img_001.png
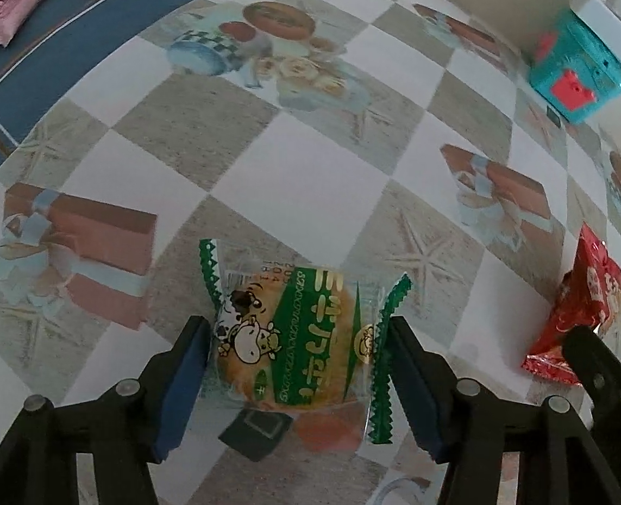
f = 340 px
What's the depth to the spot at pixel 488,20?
The depth is 25.4 cm.
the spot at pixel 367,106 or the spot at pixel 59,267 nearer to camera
Looks like the spot at pixel 59,267.
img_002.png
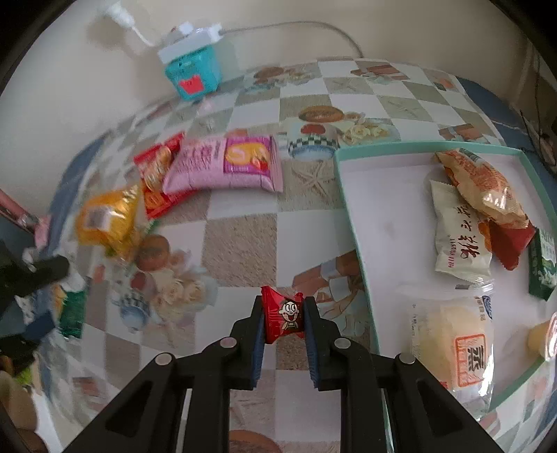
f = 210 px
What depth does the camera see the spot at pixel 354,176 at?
It's about 16.9 cm away.
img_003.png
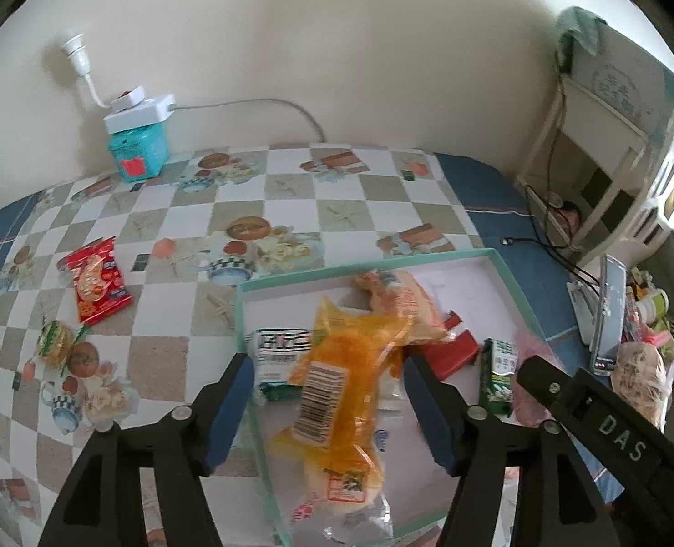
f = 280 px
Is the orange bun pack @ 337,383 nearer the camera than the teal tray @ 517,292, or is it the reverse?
Going with the orange bun pack.
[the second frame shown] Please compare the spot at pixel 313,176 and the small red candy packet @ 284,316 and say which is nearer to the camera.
That would be the small red candy packet @ 284,316.
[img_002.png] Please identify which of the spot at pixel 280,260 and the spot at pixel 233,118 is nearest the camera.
Pretty sure it's the spot at pixel 280,260.
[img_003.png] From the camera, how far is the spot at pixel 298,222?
Estimated at 31.9 cm.
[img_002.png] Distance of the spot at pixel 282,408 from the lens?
Close to 11.9 cm.
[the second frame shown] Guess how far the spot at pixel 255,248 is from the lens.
Looks like 16.6 cm.
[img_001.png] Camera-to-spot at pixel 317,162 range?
About 15.5 cm.
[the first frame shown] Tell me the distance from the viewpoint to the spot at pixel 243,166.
It's about 14.6 cm away.
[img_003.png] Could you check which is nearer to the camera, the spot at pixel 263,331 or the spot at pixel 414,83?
The closer one is the spot at pixel 263,331.
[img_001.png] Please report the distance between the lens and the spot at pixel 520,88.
The camera is 22.8 cm from the spot at pixel 520,88.
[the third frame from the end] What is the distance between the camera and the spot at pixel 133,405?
I'd estimate 6.3 cm.
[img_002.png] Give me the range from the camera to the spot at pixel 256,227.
17.3 cm from the camera.
